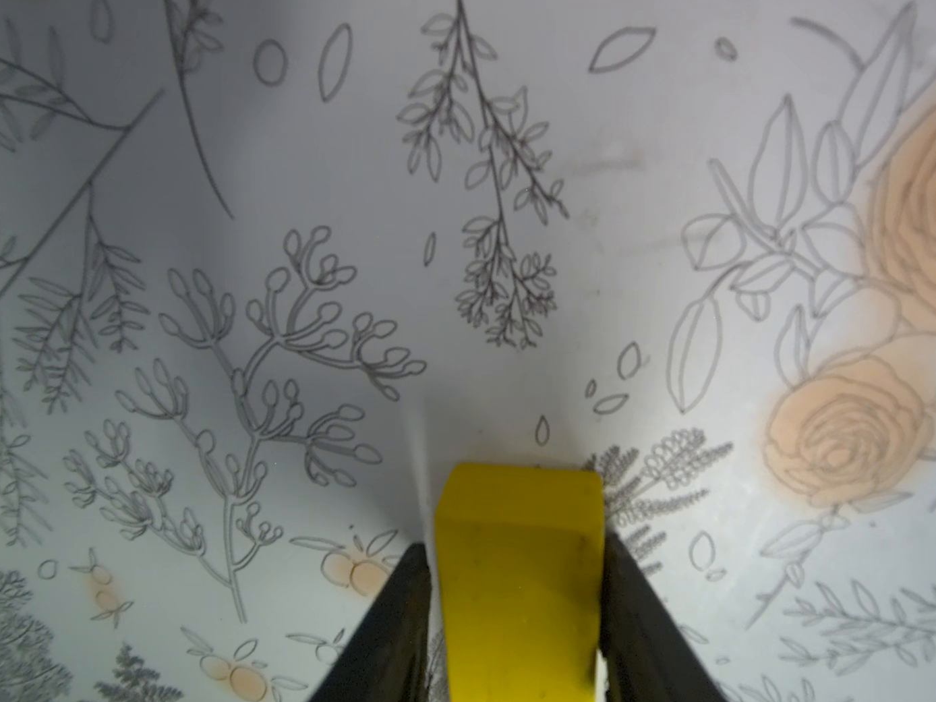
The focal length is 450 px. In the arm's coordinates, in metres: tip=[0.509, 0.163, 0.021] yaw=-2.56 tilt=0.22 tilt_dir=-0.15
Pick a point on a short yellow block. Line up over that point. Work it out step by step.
Short yellow block: pixel (518, 520)
Going straight down, the gripper lands at: (512, 567)
Error right in the picture ≈ 0.002 m
Error up in the picture ≈ 0.019 m
Picture right, in the arm's axes = (cos(yaw), sin(yaw)) = (cos(-2.56), sin(-2.56)) = (-0.836, -0.549)
Picture up, in the arm's axes = (-sin(yaw), cos(yaw)) = (0.549, -0.836)
Move = error right × picture right + error up × picture up = 0.002 × (-0.836, -0.549) + 0.019 × (0.549, -0.836) = (0.009, -0.017) m
Target = tip + move = (0.509, 0.163) + (0.009, -0.017) = (0.518, 0.146) m
Length of the move = √(0.009² + (-0.017)²) = 0.019 m
Lined up to begin with (within 0.02 m)? 0.019 < 0.02, so yes
